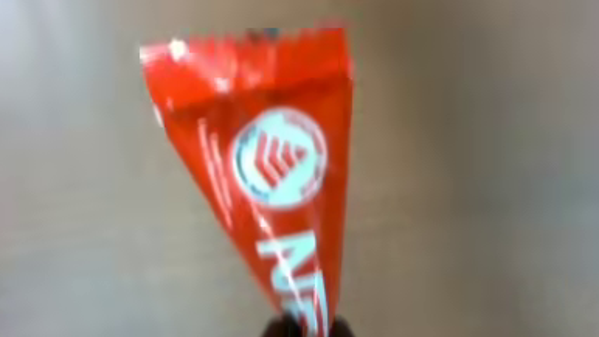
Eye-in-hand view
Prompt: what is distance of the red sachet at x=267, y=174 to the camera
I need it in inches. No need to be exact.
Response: 3

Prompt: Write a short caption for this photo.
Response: A glossy red packet with white lettering against a blurred greyish-brown background.

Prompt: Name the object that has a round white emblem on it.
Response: A shiny red packet

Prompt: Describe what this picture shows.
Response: A blurry close-up shows a shiny red packet with a round white emblem and white lettering, above a plain greyish-brown surface, with dark gripper tips at the bottom edge.

